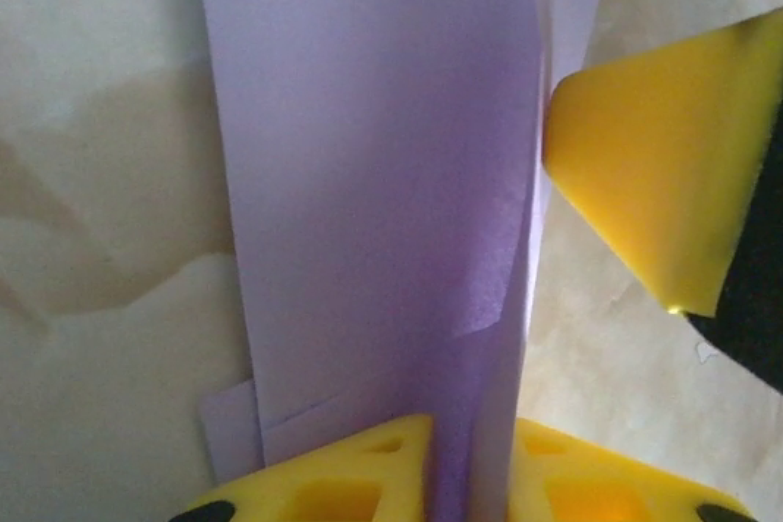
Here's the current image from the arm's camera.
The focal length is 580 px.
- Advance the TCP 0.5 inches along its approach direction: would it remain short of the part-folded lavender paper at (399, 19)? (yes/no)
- Yes
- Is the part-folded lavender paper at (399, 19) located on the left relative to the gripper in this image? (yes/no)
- Yes
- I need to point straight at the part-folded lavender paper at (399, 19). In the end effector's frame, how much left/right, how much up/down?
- Left 0.4 inches, up 2.5 inches
